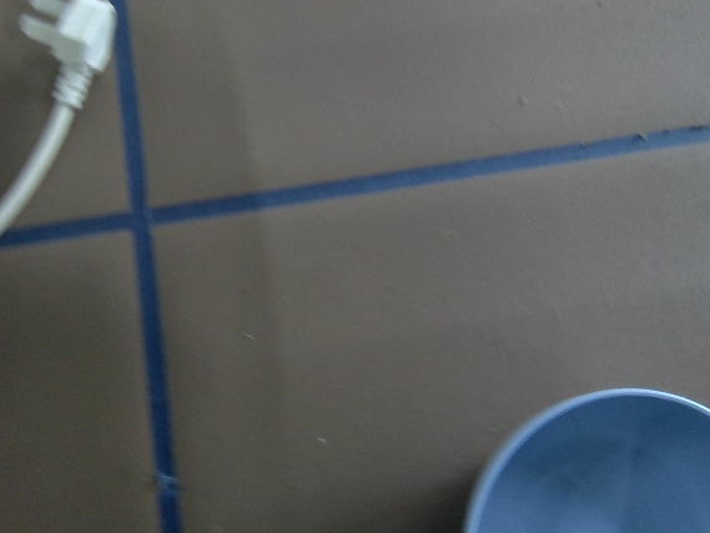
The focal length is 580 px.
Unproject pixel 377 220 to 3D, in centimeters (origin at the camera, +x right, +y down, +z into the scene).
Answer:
(1.2, -2.4, 29.8)

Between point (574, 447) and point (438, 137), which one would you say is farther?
point (438, 137)

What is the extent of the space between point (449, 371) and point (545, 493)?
0.236ft

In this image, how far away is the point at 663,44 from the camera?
0.314 metres

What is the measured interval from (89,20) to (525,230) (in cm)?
23.8

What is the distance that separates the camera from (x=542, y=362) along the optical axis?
289mm

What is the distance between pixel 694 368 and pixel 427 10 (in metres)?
0.232

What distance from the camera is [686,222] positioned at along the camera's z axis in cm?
30.1

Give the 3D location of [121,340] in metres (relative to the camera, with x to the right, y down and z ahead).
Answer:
(-0.115, 0.036, 0.287)

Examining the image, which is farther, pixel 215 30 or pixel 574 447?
pixel 215 30

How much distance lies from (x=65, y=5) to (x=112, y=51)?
30 millimetres

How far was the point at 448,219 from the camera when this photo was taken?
0.298m

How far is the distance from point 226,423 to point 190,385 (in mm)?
26

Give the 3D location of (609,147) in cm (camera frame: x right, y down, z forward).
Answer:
(13.4, -6.2, 30.5)

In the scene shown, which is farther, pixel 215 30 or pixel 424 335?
pixel 215 30

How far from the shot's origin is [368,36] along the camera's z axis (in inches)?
12.28

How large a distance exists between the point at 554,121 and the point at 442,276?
4.03 inches

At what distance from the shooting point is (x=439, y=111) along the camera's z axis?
30.6 cm

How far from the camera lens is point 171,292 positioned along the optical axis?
0.954 ft

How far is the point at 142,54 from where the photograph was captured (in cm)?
30.9

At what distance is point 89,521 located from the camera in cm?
27.5
